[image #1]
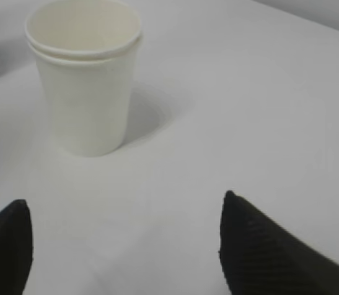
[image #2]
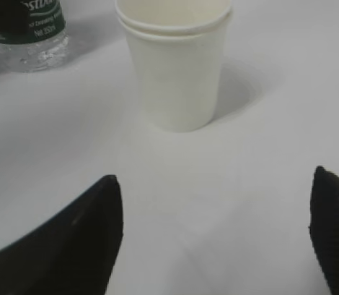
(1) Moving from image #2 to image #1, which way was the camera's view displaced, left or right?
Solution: Right
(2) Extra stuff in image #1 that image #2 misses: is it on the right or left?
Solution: Right
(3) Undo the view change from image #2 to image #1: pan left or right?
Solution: Left
